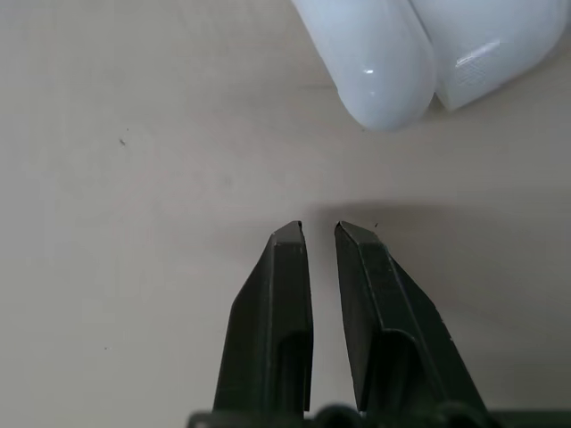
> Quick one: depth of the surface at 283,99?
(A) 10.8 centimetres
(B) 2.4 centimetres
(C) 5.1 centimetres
(A)
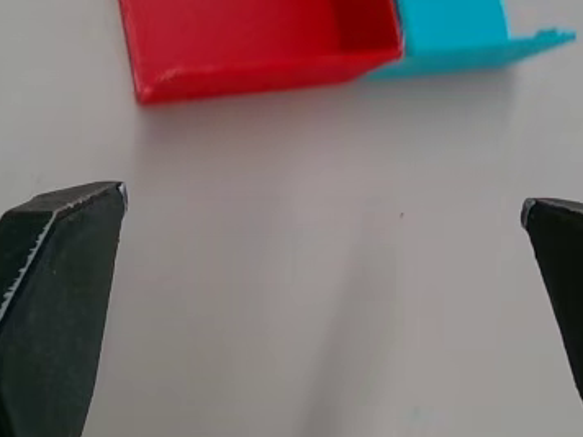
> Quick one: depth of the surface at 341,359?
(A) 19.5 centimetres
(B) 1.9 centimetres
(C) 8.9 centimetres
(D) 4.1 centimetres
(A)
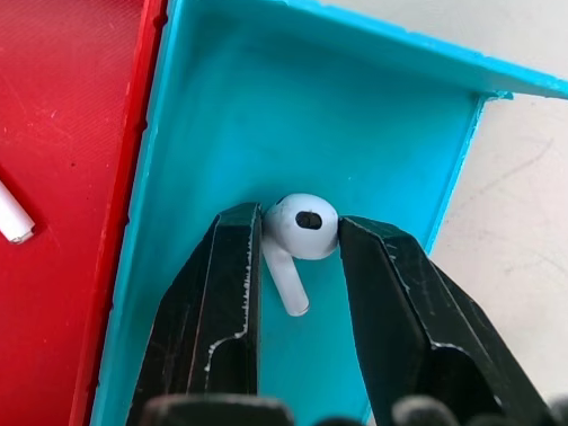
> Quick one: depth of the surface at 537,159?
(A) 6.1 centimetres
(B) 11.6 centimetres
(B)
